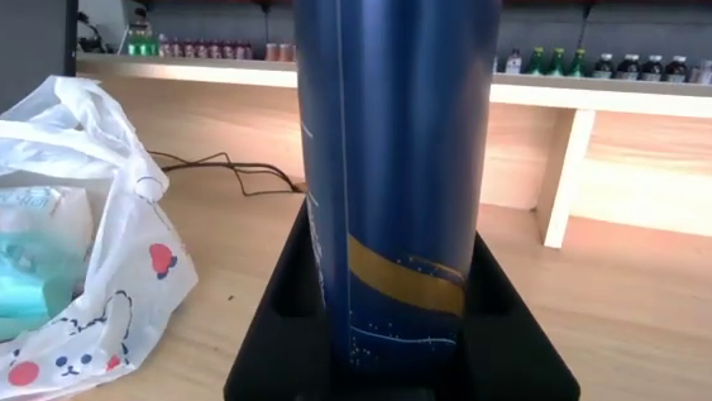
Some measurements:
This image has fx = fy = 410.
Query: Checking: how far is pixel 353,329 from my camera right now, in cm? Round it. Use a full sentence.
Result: Looking through the camera, pixel 353,329 is about 7 centimetres away.
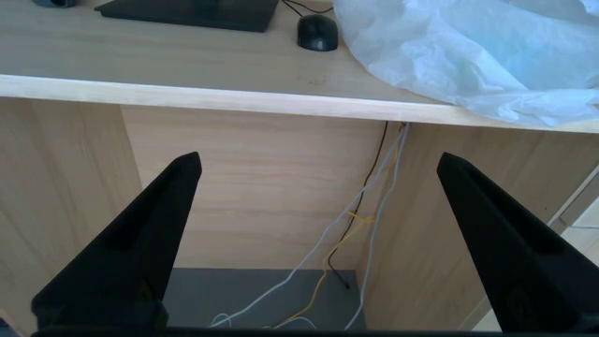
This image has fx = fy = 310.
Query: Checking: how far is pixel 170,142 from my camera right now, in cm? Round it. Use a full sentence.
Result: Looking through the camera, pixel 170,142 is about 80 centimetres away.
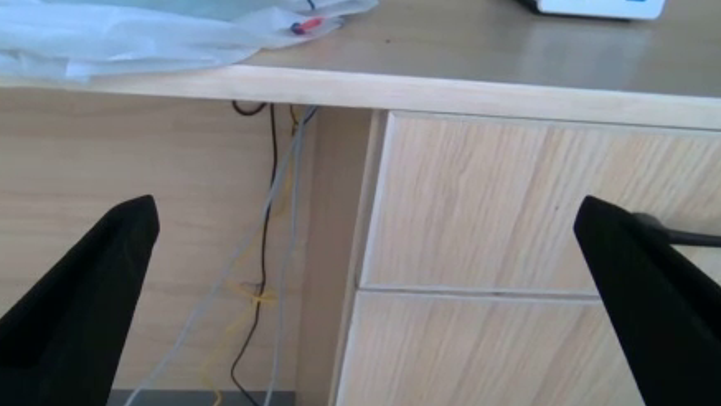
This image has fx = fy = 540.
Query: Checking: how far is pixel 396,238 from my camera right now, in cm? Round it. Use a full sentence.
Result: Looking through the camera, pixel 396,238 is about 34 centimetres away.
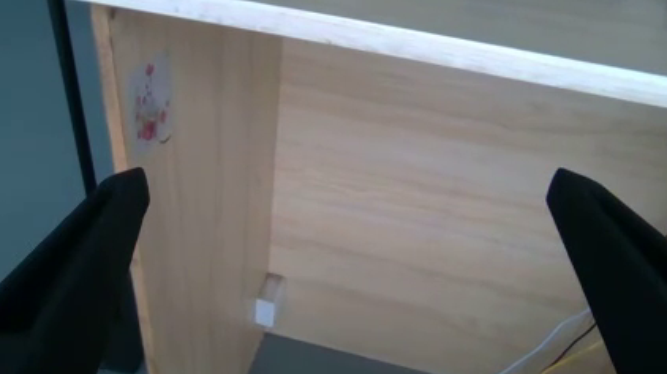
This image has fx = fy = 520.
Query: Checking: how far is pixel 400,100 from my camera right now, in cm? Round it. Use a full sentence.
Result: Looking through the camera, pixel 400,100 is about 82 centimetres away.
